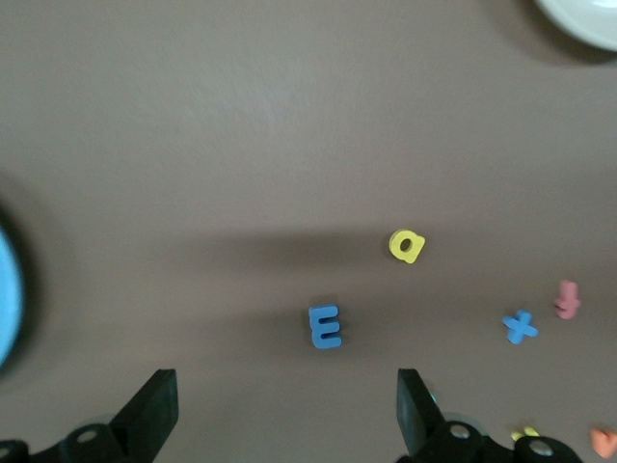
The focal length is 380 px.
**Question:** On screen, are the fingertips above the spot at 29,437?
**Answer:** yes

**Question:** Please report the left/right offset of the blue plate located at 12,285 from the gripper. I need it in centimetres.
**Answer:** 20.8 cm left

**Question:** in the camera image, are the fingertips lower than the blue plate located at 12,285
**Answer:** yes

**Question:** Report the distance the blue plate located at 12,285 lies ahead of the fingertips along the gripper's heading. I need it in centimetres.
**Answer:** 10.7 cm

